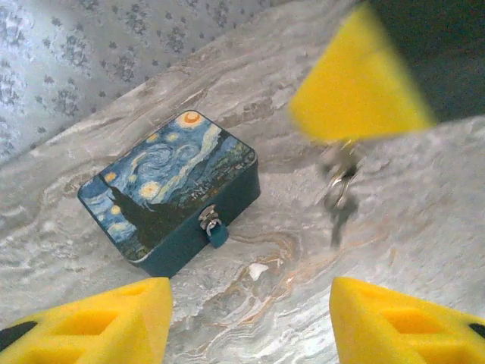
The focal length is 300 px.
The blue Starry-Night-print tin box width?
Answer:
6.8 inches or so.
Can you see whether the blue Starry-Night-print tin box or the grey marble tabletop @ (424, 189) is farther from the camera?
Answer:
I'd go with the grey marble tabletop.
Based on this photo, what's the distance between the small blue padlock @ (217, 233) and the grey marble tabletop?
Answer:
They're about 10.2 inches apart.
